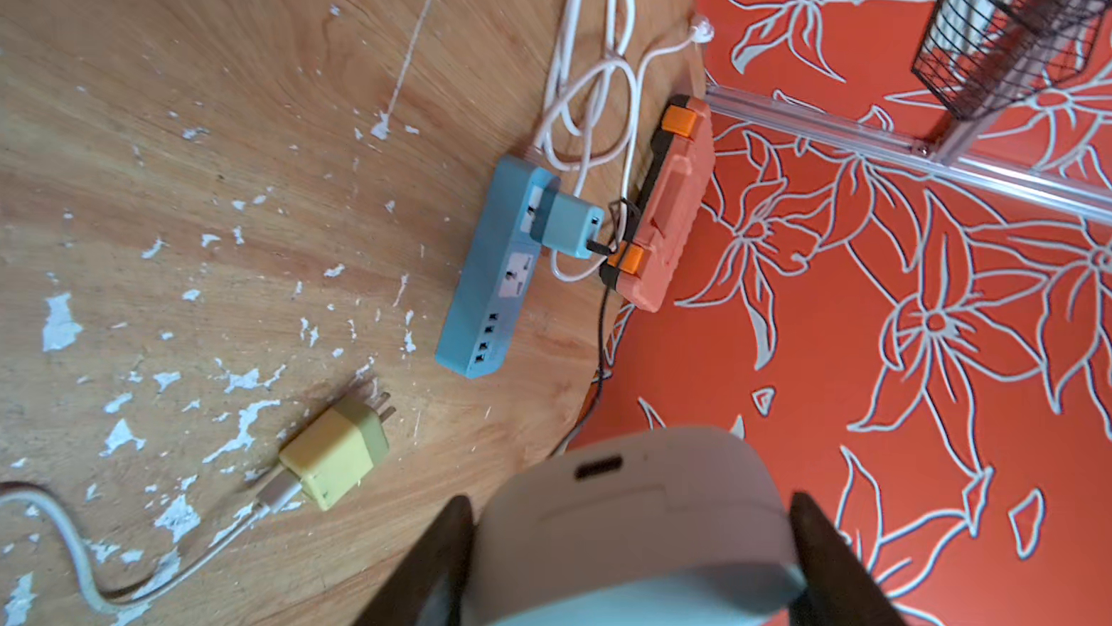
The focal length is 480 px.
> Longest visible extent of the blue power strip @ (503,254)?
It comes to about 6.1in.
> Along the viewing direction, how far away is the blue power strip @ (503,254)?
I'd estimate 13.9in.
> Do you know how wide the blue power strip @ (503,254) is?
The blue power strip @ (503,254): about 2.0in.
